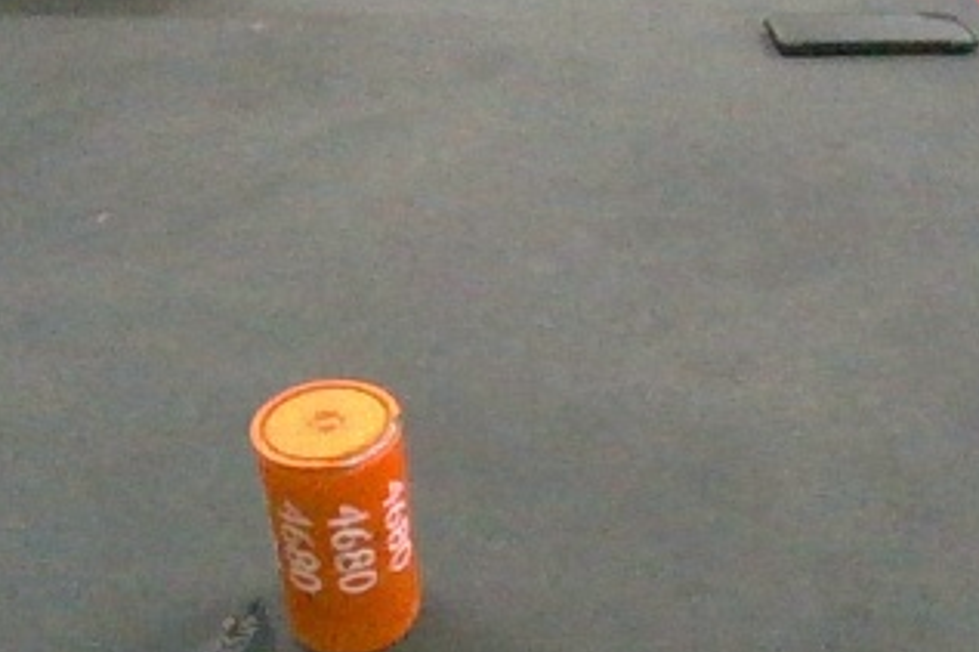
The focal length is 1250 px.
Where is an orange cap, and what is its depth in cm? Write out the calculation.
Position in the image: (338, 517)
Edges: (272, 531), (412, 508)
Size in the image = √((412 − 272)² + (531 − 508)²) = 142 px
Physical size ≈ 4.3 cm
Depth = focal length × physical size / size in the image = 1250 × 4.3 / 142 = 37.9 cm
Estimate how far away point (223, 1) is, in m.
1.122
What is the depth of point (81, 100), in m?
0.885
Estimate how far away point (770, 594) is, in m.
0.436
